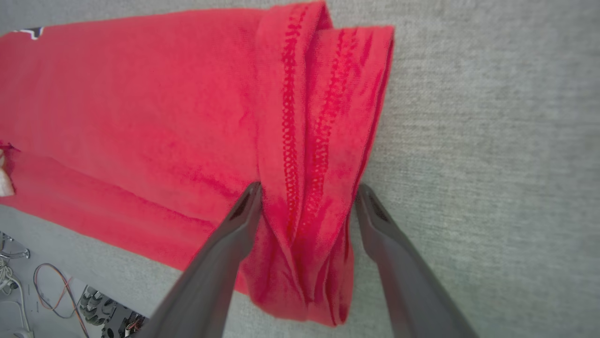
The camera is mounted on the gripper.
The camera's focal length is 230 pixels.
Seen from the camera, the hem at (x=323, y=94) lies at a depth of 0.089 meters.
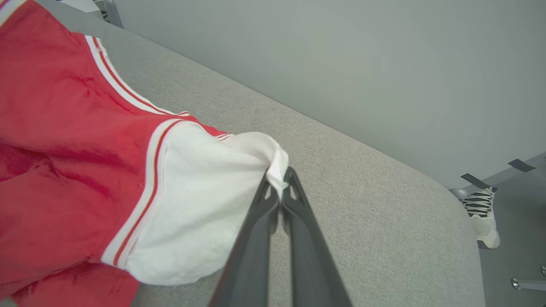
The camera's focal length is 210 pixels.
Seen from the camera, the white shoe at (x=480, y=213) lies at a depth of 0.562 meters.
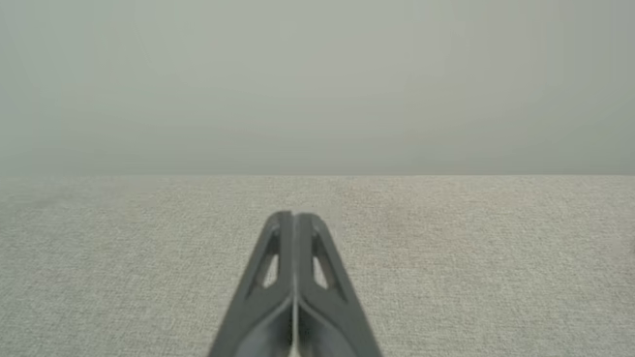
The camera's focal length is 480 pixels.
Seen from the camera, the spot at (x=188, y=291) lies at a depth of 0.293 meters.
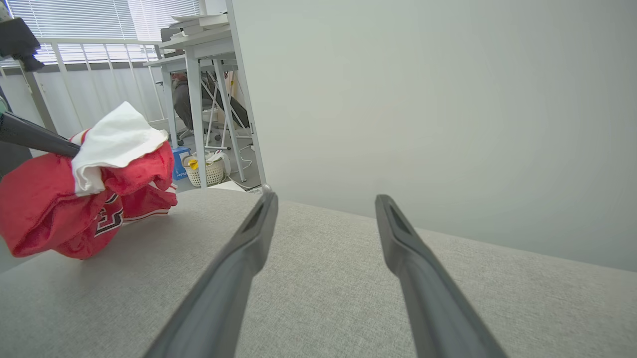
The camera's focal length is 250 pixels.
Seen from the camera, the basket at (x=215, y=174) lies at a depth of 1.369 meters.
